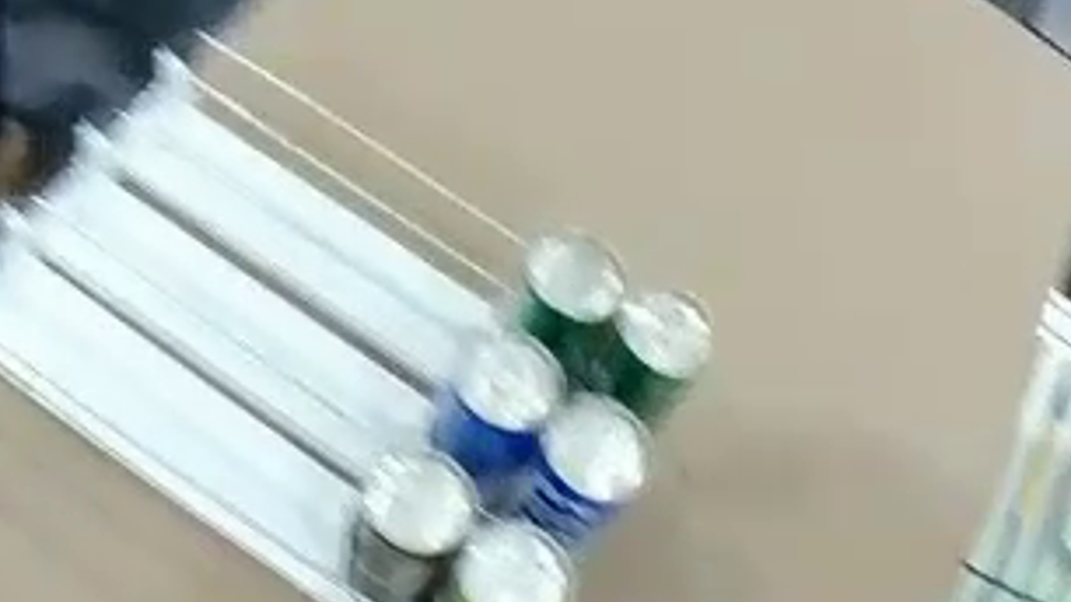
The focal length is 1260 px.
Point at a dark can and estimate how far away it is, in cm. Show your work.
Position in the image: (575, 278)
Edge pixels: (518, 301), (614, 318)
Span in the image = sqrt((614 - 518)^2 + (318 - 301)^2) = 97 px
Actual span: about 4.9 cm
Distance from the camera = focal length * actual span / span in the image = 1260 * 4.9 / 97 = 63.6 cm
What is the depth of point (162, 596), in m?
0.66
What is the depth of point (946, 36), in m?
0.98
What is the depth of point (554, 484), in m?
0.59
